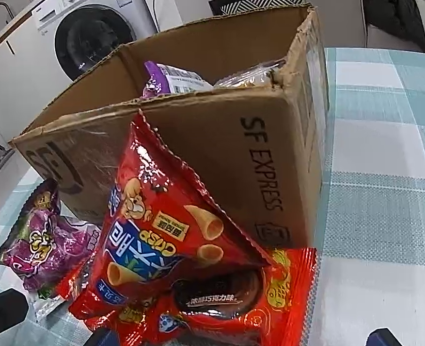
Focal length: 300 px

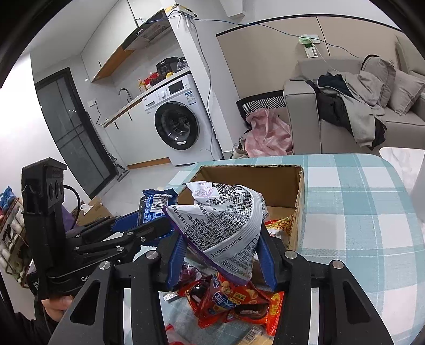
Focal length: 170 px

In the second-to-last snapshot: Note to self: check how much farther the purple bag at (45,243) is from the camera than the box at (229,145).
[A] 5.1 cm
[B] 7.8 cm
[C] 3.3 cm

[B] 7.8 cm

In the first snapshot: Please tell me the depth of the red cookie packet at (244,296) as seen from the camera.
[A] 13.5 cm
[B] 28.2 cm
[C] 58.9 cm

[A] 13.5 cm

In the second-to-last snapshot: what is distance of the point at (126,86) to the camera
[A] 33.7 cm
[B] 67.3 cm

[A] 33.7 cm

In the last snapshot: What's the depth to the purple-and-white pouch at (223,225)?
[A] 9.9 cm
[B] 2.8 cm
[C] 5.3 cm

[A] 9.9 cm

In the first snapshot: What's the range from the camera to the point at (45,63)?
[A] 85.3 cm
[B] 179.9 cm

[B] 179.9 cm

